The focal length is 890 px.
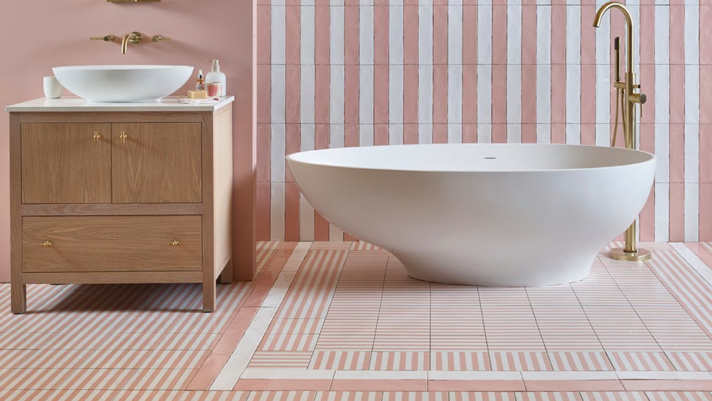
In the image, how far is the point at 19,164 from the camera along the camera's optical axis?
3.15 meters

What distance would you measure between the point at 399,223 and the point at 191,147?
2.63ft

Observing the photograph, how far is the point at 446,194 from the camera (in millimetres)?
3170

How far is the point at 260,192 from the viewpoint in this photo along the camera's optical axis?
4.49m

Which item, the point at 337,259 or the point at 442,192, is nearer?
the point at 442,192

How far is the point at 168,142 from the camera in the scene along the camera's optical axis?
3.18 metres

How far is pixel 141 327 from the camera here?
3.02 metres

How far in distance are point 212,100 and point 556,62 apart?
6.02ft

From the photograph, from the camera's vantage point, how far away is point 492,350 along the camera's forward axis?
2732mm

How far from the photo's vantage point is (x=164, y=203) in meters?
3.20

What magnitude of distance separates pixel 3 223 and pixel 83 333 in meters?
0.96

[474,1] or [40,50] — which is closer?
[40,50]

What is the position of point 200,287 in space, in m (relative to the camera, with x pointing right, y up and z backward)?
(-0.62, -0.35, -3.60)

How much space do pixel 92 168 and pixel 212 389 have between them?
1.13 metres

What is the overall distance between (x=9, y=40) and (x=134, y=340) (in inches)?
57.0

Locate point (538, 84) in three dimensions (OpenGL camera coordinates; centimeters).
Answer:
(88, 56, -433)

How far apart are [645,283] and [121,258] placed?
2.04 meters

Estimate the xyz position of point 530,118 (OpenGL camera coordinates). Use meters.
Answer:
(0.85, 0.40, -4.36)

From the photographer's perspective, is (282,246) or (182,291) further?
(282,246)

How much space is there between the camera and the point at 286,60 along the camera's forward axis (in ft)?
14.4

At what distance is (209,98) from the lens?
332cm
